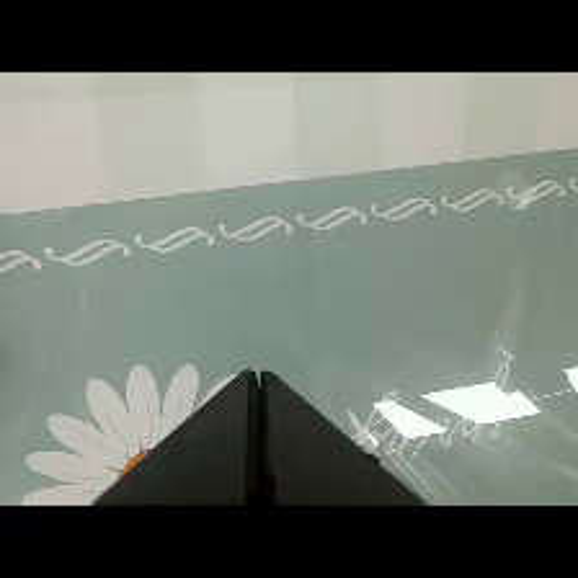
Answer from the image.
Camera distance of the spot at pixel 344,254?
Around 278 mm.
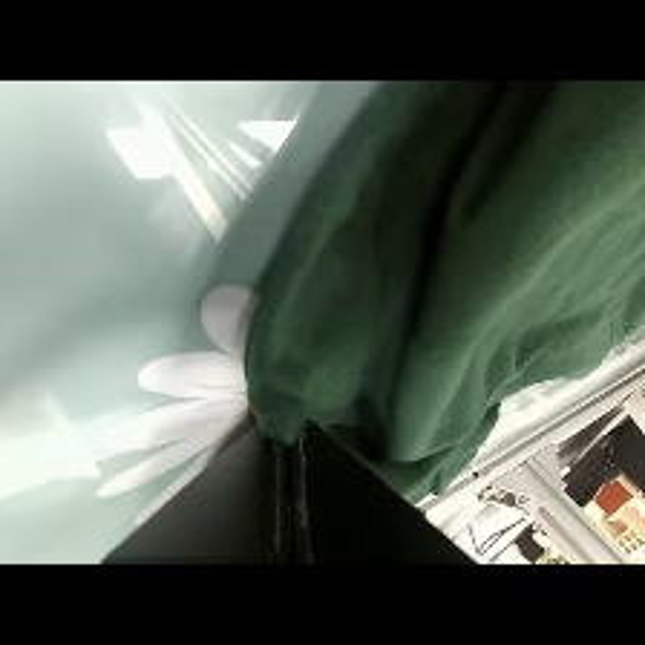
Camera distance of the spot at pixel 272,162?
Around 121 mm.
